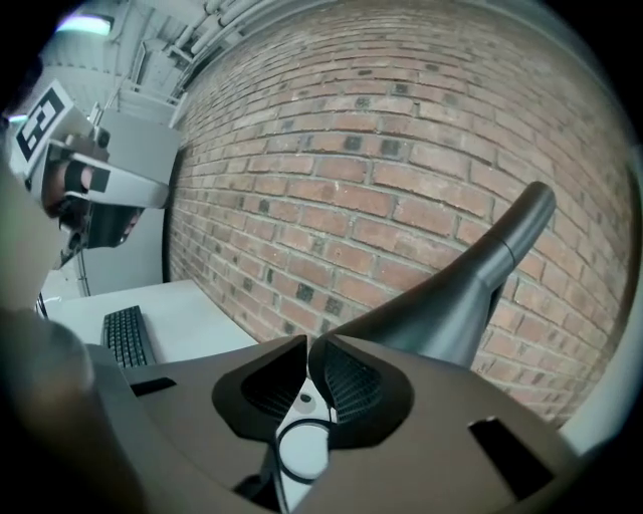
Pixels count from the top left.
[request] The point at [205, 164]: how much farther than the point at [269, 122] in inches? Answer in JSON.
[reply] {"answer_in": 5.8}
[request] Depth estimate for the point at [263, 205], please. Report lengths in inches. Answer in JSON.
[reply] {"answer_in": 15.0}
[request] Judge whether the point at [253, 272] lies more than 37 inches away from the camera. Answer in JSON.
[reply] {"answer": false}
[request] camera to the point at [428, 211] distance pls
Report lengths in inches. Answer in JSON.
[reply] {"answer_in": 9.4}
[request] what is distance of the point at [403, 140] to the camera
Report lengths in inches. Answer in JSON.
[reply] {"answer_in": 9.3}
